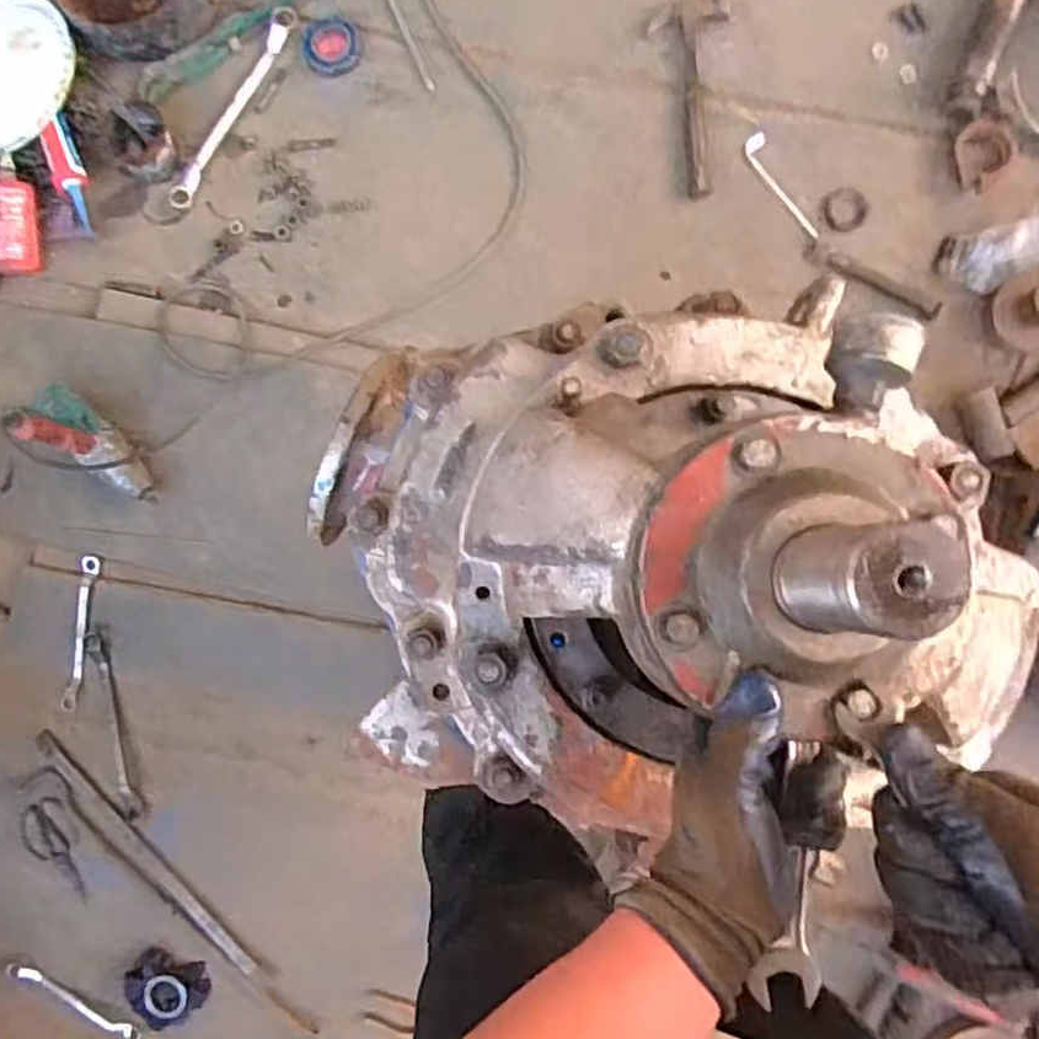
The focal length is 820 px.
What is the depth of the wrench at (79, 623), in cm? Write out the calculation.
Edges: (91, 554), (72, 710)
Actual size across the view ~ 26.6 cm
Size in the image = sqrt((91 - 72)**2 + (710 - 554)**2) = 157 px
Depth = focal length * actual size / size in the image = 820 * 26.6 / 157 = 138.9 cm
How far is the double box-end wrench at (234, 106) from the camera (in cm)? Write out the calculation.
Edges: (293, 10), (173, 210)
Actual size across the view ~ 40.6 cm
Size in the image = sqrt((293 - 173)**2 + (210 - 10)**2) = 233 px
Depth = focal length * actual size / size in the image = 820 * 40.6 / 233 = 142.9 cm
